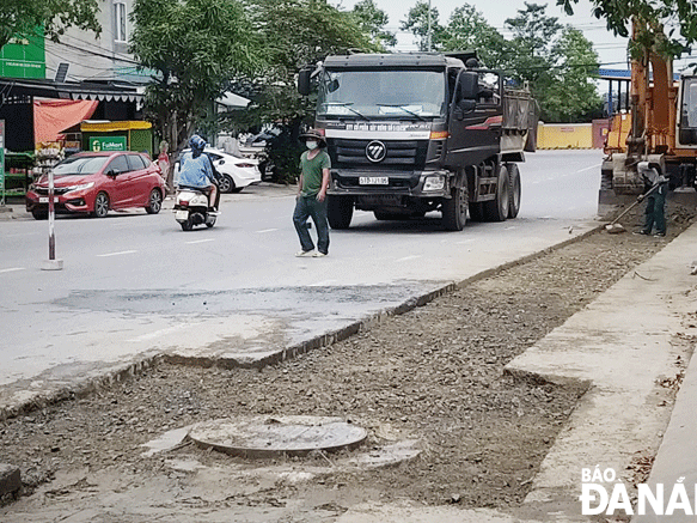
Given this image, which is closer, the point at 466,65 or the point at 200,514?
the point at 200,514

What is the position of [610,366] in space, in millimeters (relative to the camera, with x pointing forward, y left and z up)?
(8643, -1904, -765)

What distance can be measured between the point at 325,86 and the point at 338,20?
21.5m

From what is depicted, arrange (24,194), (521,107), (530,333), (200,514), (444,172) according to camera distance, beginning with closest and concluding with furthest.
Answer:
(200,514) < (530,333) < (444,172) < (521,107) < (24,194)

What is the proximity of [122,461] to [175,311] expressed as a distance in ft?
16.2

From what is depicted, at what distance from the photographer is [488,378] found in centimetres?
857

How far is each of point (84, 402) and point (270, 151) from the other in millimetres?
36637

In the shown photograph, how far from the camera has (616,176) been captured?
82.6ft

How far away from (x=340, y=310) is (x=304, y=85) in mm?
11401

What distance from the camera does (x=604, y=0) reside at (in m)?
13.6

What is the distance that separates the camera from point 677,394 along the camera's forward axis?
301 inches

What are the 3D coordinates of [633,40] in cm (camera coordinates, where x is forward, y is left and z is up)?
(1663, -398, 309)

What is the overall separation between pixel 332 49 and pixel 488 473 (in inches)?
1477

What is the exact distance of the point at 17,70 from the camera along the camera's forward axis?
3229 cm

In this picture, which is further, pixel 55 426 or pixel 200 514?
pixel 55 426

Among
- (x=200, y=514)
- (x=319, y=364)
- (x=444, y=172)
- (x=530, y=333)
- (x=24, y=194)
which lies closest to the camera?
(x=200, y=514)

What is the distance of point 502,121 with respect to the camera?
963 inches

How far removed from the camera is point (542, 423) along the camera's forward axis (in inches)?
291

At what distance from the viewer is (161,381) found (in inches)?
326

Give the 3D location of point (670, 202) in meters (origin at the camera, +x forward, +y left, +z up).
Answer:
(26.39, -7.14, 1.30)

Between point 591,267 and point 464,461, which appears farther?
point 591,267

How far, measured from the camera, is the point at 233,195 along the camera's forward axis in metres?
38.2

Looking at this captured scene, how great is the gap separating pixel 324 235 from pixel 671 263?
4925 millimetres
